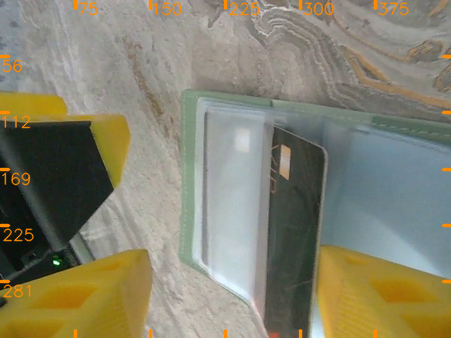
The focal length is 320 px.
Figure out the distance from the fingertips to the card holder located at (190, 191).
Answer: ~103mm
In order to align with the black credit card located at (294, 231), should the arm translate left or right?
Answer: right
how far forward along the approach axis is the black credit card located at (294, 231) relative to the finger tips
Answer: ~27mm
